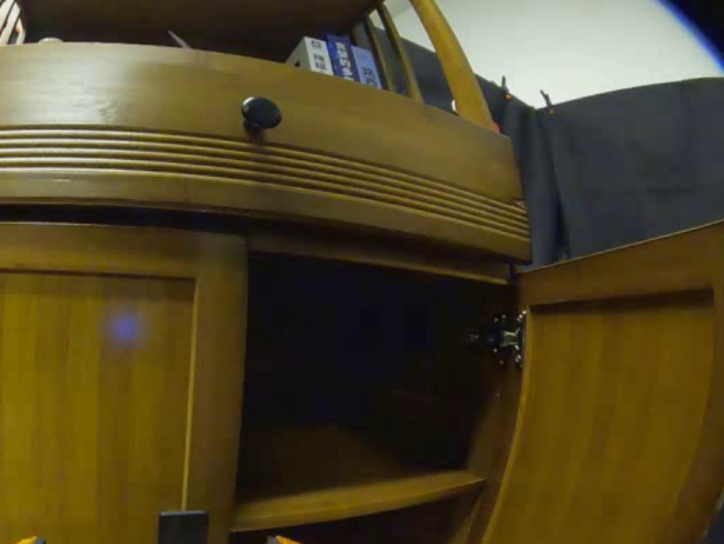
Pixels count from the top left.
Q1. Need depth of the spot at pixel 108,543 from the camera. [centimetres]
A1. around 19.4 cm

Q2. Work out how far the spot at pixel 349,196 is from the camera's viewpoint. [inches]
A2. around 12.0 in

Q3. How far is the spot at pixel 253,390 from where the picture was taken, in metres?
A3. around 0.561 m

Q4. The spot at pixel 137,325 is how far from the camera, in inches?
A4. around 8.8 in

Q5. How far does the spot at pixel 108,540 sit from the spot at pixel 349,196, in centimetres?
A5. around 30.7 cm

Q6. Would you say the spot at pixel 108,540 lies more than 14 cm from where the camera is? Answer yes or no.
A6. yes

